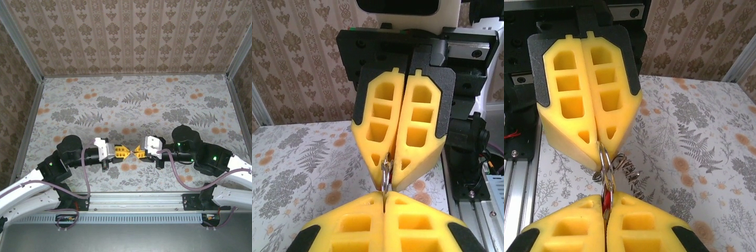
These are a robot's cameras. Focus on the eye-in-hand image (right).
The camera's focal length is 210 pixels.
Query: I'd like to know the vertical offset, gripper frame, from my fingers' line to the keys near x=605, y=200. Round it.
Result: Up: 1 centimeter.
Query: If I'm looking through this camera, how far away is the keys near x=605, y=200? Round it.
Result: 8 centimeters.
